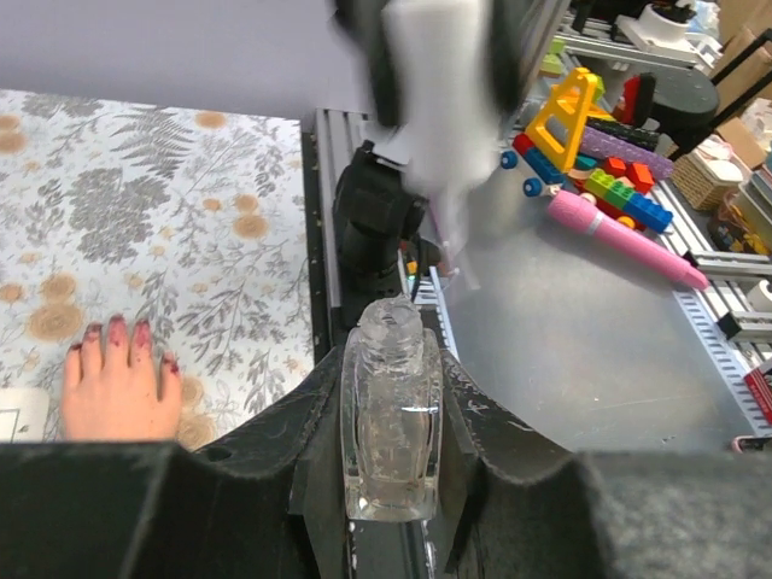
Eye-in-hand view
Ignore everything else; how wide is the bottle seen at x=391, y=376 in centimeters?
=> around 2.0 centimeters
Length of the bottle seen at x=391, y=376 in centimeters?
=> around 4.6 centimeters
Could you estimate how far the bottle seen at x=391, y=376 is from the camera in centimeters?
=> around 10.2 centimeters
